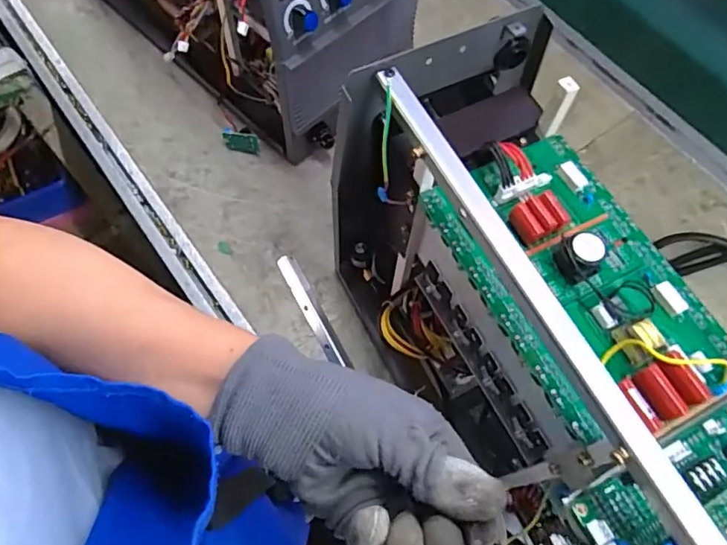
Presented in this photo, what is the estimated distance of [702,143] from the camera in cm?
76.9

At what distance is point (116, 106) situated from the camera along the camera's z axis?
73.9cm

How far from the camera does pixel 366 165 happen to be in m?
0.495

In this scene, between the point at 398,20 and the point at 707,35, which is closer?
the point at 398,20

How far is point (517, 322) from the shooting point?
14.45 inches

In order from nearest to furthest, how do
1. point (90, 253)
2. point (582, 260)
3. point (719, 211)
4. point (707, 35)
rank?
point (90, 253), point (582, 260), point (719, 211), point (707, 35)

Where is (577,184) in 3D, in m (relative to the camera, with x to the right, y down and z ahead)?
(0.161, -0.066, 0.409)

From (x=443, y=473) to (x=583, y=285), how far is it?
0.191m

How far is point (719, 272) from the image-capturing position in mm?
668

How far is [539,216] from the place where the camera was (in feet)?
1.250

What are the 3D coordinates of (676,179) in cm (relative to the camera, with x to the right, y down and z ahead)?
(41.5, -12.3, 72.1)

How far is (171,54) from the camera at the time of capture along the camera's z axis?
738mm

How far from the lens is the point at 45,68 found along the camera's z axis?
766 millimetres

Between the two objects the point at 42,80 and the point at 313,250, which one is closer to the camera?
the point at 313,250

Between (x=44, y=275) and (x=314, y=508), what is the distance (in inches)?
7.64

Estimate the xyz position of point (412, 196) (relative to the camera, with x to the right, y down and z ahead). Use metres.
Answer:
(0.038, -0.059, 0.423)

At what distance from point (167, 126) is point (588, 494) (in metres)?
0.658

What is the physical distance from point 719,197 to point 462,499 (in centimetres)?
66.3

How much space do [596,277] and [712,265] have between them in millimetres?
394

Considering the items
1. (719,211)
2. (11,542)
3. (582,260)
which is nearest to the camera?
(11,542)

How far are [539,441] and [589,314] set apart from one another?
117 millimetres

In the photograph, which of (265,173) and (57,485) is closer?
(57,485)

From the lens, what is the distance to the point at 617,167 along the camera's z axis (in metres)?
0.723
